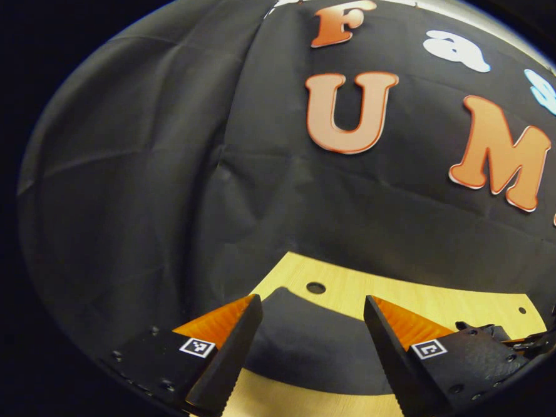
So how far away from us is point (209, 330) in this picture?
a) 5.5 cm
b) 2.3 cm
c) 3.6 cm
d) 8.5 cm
d
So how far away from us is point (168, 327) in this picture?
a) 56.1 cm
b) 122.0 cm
a
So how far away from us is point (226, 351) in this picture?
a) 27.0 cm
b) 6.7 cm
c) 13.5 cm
b
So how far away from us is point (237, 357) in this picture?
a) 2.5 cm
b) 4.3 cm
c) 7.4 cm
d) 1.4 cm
c
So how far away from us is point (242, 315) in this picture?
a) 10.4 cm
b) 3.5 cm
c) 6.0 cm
a
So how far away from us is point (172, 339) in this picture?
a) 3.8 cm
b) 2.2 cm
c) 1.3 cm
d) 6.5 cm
d
